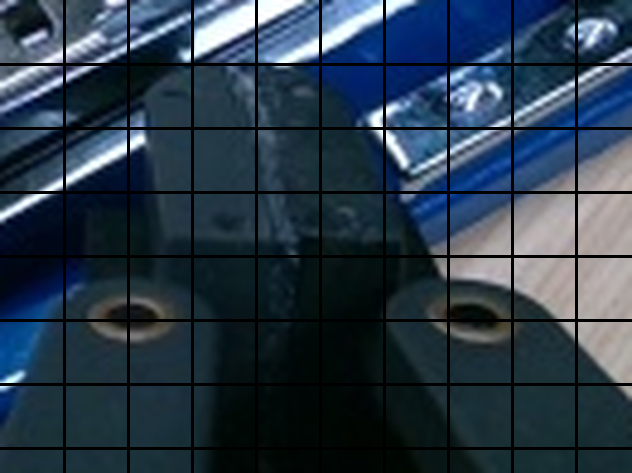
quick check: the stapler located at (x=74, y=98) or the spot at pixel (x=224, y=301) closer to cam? The spot at pixel (x=224, y=301).
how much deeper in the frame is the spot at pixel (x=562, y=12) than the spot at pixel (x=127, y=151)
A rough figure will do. ~28 mm.
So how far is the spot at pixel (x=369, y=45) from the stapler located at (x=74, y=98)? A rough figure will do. ~35 mm.
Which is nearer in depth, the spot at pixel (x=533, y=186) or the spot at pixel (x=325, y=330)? The spot at pixel (x=325, y=330).
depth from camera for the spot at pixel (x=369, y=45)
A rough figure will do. ~117 mm.
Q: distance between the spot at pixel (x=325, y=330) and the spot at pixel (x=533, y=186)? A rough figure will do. ~60 mm.
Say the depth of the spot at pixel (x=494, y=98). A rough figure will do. ~120 mm.
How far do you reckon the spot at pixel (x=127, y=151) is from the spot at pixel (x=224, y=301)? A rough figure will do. ~28 mm.
